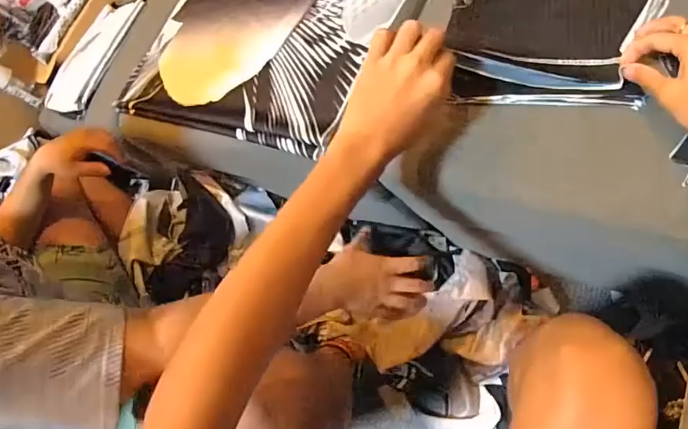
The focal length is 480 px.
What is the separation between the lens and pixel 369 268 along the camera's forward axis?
0.667 metres

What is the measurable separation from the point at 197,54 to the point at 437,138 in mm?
455

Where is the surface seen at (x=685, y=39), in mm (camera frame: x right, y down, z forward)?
(249, -148, 286)

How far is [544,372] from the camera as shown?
0.863 ft

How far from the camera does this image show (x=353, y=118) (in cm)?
38.0

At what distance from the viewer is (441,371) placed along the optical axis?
73.1 centimetres

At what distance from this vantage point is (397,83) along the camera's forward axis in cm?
36.8

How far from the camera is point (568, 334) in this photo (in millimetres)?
268

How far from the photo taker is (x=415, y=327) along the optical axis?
706 mm

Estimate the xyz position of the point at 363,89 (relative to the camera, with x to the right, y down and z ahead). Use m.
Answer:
(0.012, -0.101, 0.380)

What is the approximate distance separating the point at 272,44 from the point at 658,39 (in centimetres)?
46.2

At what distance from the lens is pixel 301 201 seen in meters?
0.349

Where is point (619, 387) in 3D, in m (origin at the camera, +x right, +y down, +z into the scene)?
(0.160, 0.103, 0.237)

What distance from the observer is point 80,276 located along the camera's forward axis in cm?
75.2
